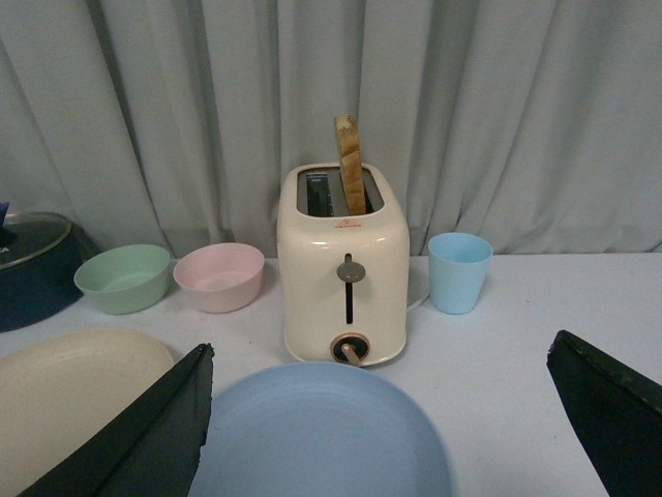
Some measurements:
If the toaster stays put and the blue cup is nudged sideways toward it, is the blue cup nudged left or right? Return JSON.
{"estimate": "left"}
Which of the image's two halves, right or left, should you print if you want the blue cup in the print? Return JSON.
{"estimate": "right"}
